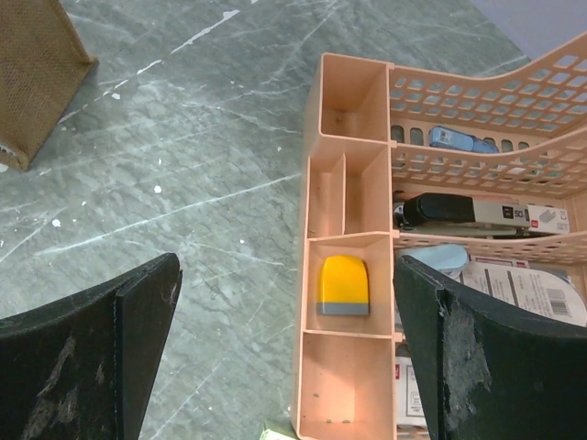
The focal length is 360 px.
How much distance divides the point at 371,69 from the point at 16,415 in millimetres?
347

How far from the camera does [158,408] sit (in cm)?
30.9

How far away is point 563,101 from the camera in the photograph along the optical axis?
37.0 centimetres

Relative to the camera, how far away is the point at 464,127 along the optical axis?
429 mm

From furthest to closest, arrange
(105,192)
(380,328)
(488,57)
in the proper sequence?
1. (488,57)
2. (105,192)
3. (380,328)

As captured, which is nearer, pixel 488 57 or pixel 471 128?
pixel 471 128

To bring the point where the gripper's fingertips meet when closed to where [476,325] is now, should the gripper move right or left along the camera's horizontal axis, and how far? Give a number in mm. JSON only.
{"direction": "right", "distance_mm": 44}

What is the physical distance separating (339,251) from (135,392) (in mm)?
246

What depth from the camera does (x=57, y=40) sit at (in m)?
0.33

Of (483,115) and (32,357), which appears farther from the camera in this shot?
(483,115)

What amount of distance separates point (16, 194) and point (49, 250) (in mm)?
63

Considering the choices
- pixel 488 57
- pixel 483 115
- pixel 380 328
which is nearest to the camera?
pixel 380 328

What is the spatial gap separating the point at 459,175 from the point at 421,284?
28.7 cm

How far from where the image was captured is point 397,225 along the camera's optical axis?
37.2 centimetres

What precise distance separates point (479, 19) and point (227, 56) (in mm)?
347

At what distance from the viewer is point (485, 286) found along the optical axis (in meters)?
0.35

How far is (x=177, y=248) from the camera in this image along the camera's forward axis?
0.34m

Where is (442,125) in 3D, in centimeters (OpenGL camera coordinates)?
(16.8, 10.9, -42.5)

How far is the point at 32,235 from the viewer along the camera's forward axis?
326mm

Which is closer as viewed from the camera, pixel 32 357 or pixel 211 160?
pixel 32 357

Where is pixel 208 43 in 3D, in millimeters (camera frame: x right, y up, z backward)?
(-104, 197, -407)

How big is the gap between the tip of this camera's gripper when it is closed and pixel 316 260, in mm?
186

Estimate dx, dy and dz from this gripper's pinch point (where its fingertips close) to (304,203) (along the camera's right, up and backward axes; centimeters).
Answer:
(0.7, 3.1, -20.1)

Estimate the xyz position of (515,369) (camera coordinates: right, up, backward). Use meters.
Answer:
(0.041, -0.029, -0.068)

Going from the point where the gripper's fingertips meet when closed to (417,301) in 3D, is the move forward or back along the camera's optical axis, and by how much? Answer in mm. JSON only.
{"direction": "back", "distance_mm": 28}

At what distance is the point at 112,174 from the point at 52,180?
0.05 metres

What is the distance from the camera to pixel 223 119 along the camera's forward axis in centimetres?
38.7
